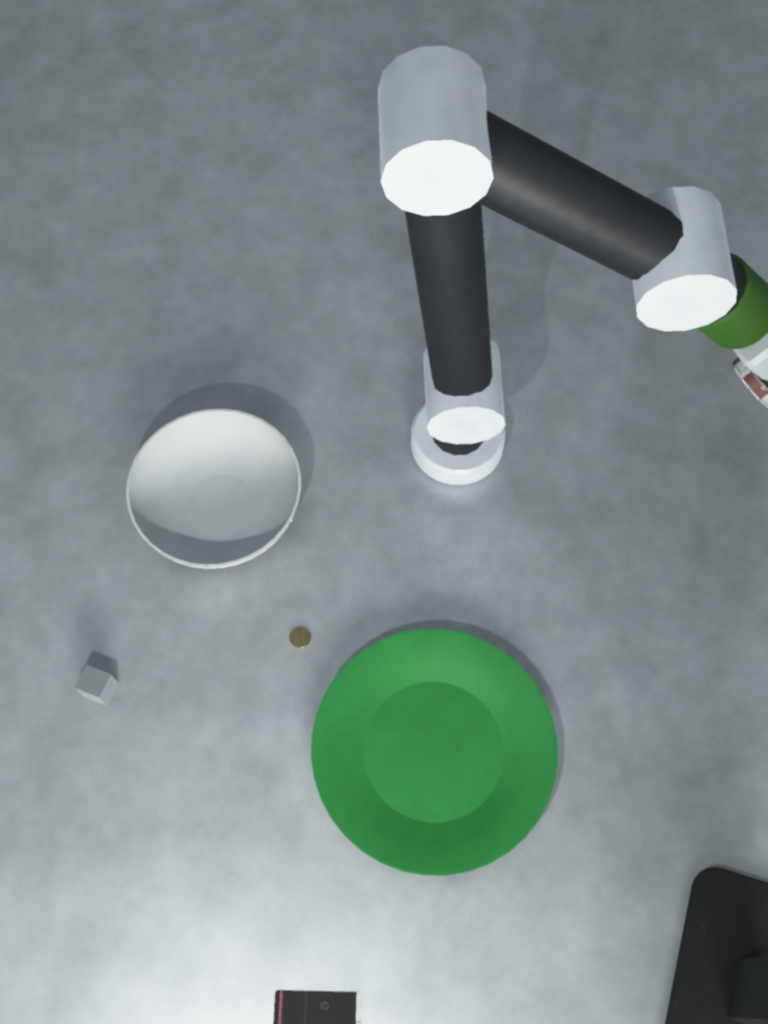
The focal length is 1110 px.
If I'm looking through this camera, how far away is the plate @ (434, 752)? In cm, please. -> 119.6 centimeters.
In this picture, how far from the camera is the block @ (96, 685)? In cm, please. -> 119.5 centimeters.
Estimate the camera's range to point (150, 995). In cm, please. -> 110.5 centimeters.
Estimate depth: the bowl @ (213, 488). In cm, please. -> 132.4 centimeters.
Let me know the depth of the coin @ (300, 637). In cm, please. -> 125.1 centimeters.
